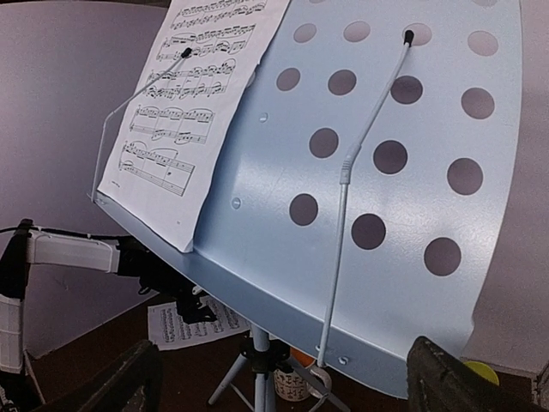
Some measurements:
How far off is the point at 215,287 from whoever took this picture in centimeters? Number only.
17.4
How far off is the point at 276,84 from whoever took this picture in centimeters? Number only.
20.3
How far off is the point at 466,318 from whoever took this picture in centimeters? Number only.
11.6
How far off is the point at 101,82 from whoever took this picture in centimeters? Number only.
66.2
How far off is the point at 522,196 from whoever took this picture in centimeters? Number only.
42.6
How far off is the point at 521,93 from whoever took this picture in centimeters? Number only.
11.2
